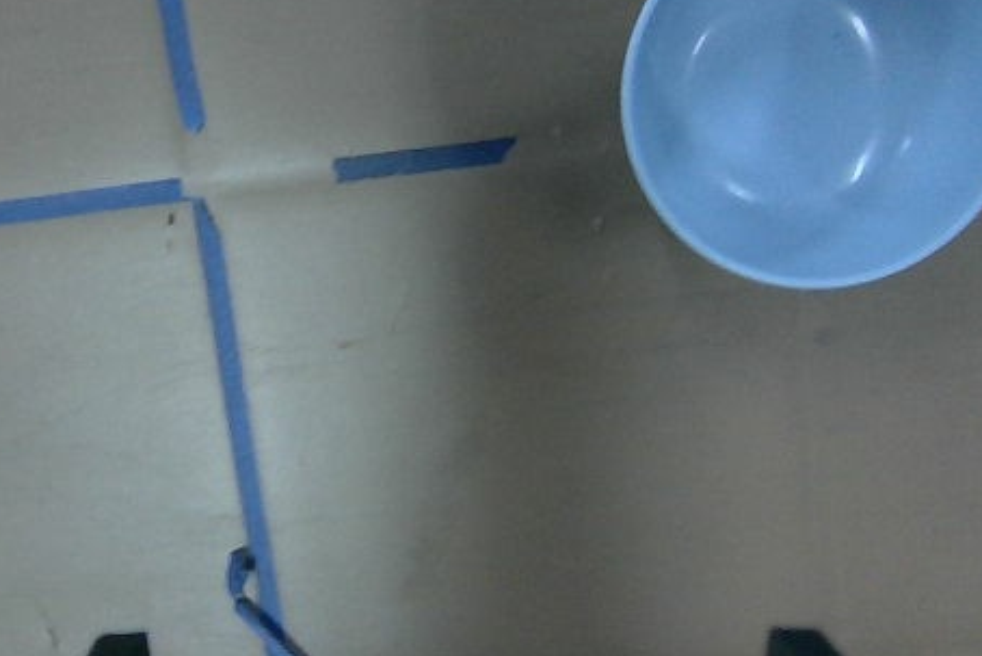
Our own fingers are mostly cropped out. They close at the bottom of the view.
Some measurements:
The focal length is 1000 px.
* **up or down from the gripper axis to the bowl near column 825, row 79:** up
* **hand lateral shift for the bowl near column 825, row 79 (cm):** 15.7 right
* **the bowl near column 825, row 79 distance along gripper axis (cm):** 23.8
